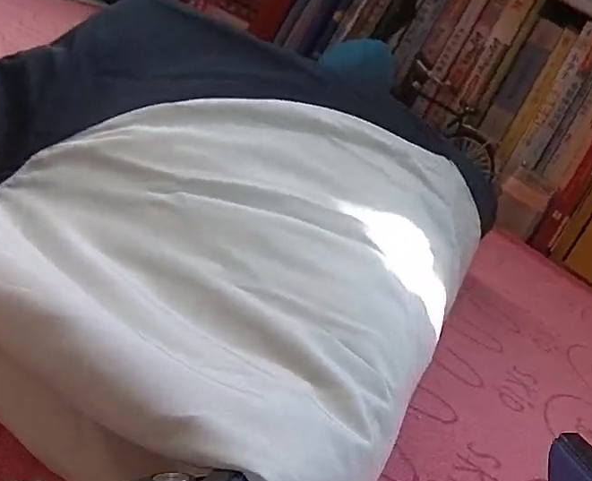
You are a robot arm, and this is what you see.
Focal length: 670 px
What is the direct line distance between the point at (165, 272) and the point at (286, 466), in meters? 0.075 m.
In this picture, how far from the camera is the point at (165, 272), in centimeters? 18.0 cm.
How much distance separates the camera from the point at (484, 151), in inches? 25.2 in.
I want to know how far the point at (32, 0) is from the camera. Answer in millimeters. 607 mm.
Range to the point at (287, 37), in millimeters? 689 mm.
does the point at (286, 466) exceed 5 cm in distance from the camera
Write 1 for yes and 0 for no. 1
